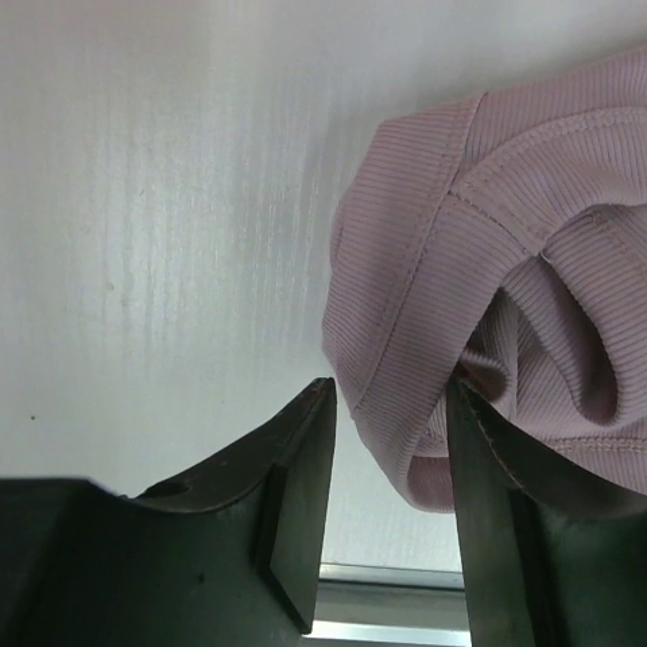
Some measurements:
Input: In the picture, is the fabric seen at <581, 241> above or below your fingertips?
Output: In the picture, the fabric seen at <581, 241> is above the fingertips.
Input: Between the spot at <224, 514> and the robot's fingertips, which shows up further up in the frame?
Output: In the frame, the robot's fingertips appear further up.
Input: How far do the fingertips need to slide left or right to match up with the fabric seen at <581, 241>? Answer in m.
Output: Around 0.05 meters right.
